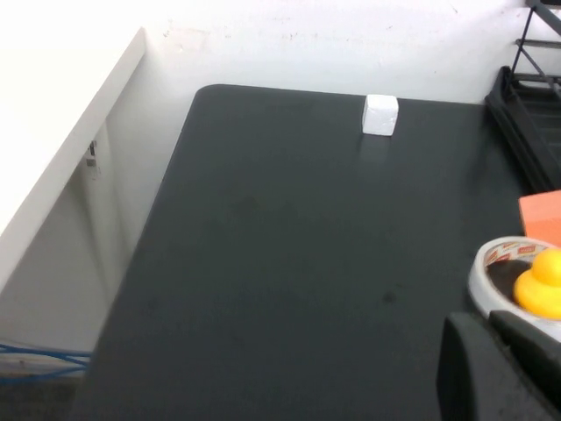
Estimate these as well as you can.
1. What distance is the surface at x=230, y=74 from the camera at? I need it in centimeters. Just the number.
69
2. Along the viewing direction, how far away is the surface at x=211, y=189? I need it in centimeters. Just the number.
51
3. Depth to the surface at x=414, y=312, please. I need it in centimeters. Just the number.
40
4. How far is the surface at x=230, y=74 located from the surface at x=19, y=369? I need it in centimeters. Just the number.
70
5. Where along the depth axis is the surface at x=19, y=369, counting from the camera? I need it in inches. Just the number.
39
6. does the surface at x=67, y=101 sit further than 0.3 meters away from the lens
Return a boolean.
true
